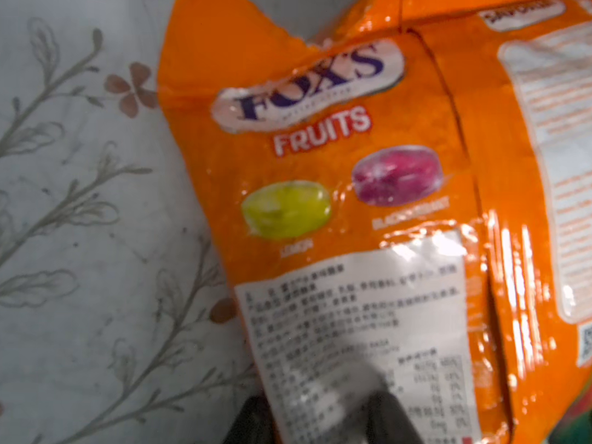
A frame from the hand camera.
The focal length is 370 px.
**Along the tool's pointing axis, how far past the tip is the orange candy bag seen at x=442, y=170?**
0.8cm

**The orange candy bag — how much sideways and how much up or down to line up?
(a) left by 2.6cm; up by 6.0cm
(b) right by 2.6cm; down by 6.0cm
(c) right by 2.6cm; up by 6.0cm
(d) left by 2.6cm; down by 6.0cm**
(c)

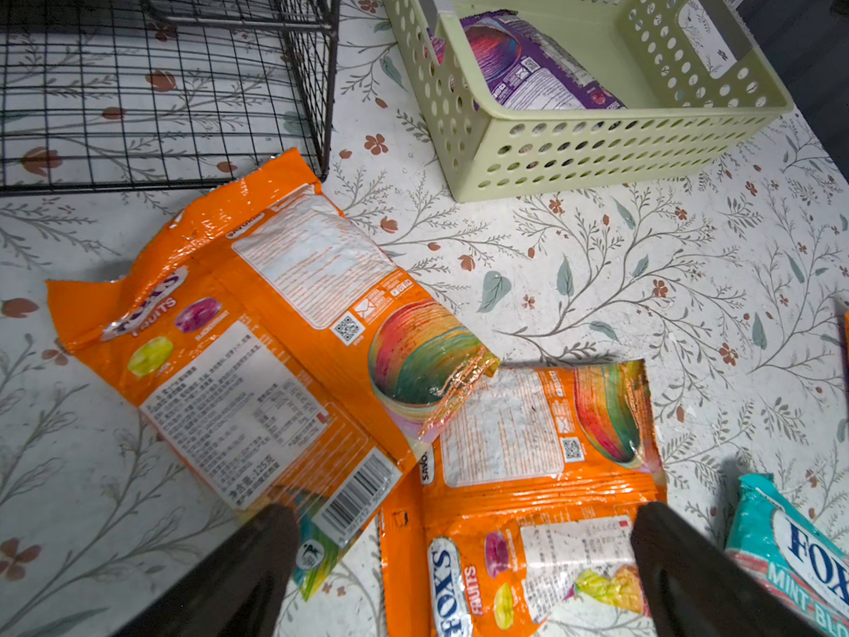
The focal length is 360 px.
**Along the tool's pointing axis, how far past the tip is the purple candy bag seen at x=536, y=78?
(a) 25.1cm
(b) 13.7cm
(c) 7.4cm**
(a)

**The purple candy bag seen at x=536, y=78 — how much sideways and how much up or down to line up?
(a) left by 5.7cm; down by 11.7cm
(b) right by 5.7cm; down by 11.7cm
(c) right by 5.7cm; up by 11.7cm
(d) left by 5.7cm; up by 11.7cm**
(c)

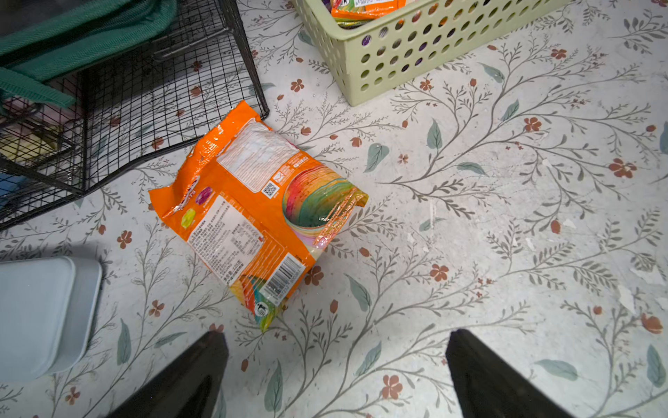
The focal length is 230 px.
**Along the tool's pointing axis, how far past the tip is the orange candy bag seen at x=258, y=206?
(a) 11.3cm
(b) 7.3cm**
(a)

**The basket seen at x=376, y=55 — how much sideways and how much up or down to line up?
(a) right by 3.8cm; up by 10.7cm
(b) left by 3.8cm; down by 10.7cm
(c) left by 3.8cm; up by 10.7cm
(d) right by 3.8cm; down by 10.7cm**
(a)

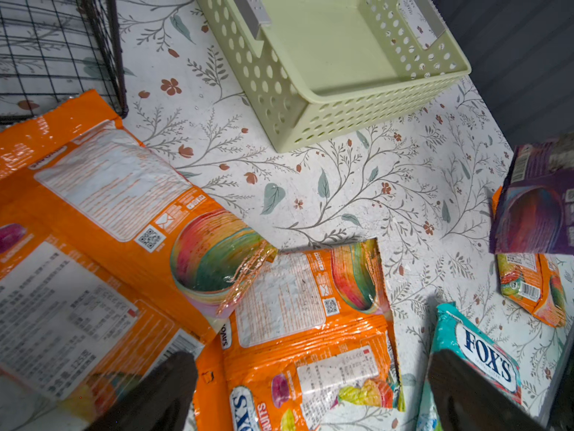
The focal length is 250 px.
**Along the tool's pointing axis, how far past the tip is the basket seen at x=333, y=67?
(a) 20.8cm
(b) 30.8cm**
(b)

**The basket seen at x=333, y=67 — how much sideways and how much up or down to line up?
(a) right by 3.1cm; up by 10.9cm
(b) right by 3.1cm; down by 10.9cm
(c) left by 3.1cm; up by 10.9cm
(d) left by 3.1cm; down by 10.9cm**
(a)

